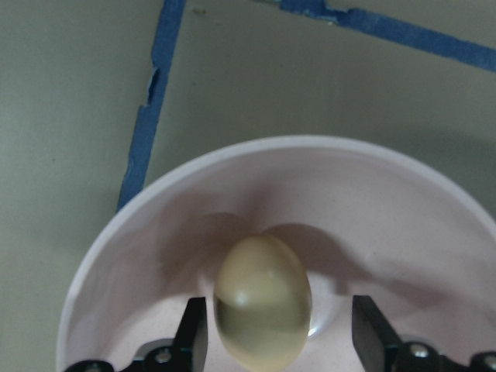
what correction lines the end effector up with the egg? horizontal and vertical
8 millimetres to the left and 18 millimetres up should do it.
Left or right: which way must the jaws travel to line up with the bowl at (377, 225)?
Right, that's it.
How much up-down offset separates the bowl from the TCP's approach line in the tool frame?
Around 42 millimetres up, I think.
